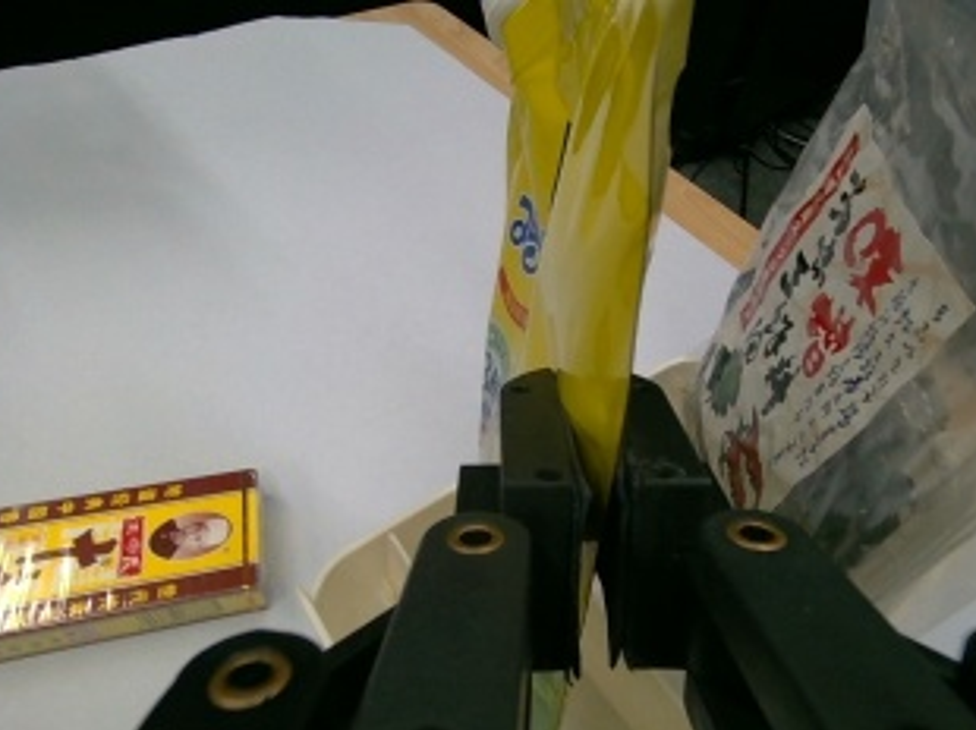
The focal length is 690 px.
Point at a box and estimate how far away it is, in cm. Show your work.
Position in the image: (77, 571)
Opposite edges: (78, 495), (101, 638)
Size in pixels = sqrt((101 - 78)^2 + (638 - 495)^2) = 145 px
Real size ≈ 6.3 cm
Depth = focal length * real size / size in pixels = 690 * 6.3 / 145 = 30.0 cm
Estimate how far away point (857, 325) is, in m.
0.19
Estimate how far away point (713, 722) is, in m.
0.07
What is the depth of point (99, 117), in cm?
51.4
